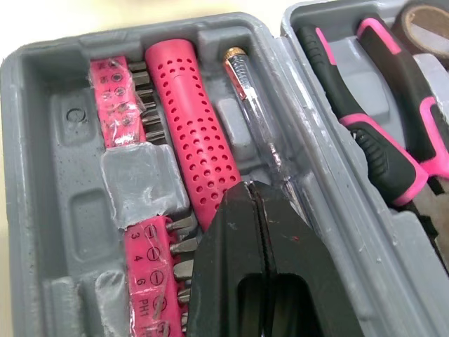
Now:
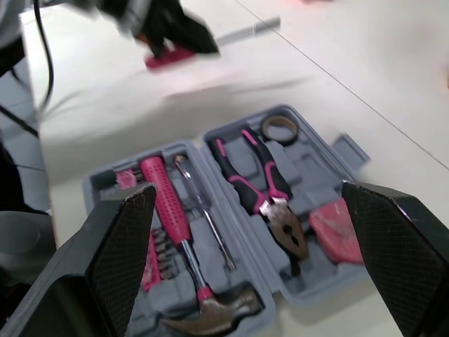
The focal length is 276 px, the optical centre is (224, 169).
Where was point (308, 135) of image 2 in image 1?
out of view
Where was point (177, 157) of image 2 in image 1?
[231, 50]
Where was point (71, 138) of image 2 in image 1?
out of view
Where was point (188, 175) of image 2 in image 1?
[253, 94]
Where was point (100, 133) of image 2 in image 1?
out of view
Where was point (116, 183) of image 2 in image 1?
[88, 85]
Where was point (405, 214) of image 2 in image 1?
on the gripper
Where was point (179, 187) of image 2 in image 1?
[231, 117]
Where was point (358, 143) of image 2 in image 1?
out of view
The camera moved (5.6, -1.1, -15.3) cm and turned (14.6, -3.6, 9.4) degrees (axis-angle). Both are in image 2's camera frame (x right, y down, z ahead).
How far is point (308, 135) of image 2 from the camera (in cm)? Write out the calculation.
Same point in image 1: out of view, so can't triangulate
Estimated depth ≈ 30.5 cm
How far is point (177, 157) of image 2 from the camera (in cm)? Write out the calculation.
Same point in image 1: (231, 50)
Lens distortion: small
With the camera's turn undone = (231, 50) rotated by (-14.6, 3.6, -9.4) degrees = (235, 125)
Disparity in x = 235 − 177 = 58 px
Pixels from centre = 235 − 224 = 11 px
Depth = (focal length × move right − pixels from centre × move ahead) / disparity = (276 × 5.6 − 11 × (-15.3)) / 58 = (1545.6 − (-168.3)) / 58 = 1713.9 / 58 = 29.6 cm
